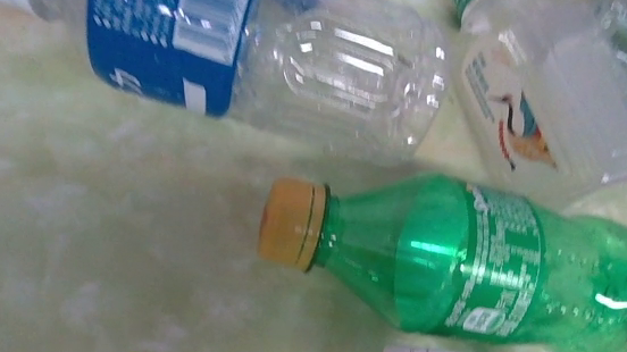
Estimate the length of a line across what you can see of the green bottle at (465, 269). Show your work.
True size ≈ 5.3 cm
Endpoints: (454, 336), (479, 187)
Size in pixels = √((479 - 454)² + (336 - 187)²) = 151 px
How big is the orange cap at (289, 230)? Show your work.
True size ≈ 2.8 cm
Endpoints: (281, 264), (302, 181)
Size in pixels = √((302 - 281)² + (264 - 181)²) = 86 px
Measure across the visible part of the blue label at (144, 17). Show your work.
True size ≈ 4.5 cm
Endpoints: (88, 9), (243, 31)
Size in pixels = √((243 - 88)² + (31 - 9)²) = 157 px
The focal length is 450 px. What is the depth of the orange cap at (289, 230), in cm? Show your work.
Depth = focal length · true size / size in pixels = 450 · 2.8 / 86 = 14.7 cm
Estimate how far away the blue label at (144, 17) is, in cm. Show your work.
Depth = focal length · true size / size in pixels = 450 · 4.5 / 157 = 12.9 cm
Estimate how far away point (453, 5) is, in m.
0.254
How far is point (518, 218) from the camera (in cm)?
15.4
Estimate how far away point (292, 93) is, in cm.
15.1
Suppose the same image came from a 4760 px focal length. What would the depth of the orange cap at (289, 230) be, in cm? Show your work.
Depth = focal length · true size / size in pixels = 4760 · 2.8 / 86 = 155.0 cm
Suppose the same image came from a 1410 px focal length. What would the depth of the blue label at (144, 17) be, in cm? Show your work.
Depth = focal length · true size / size in pixels = 1410 · 4.5 / 157 = 40.4 cm
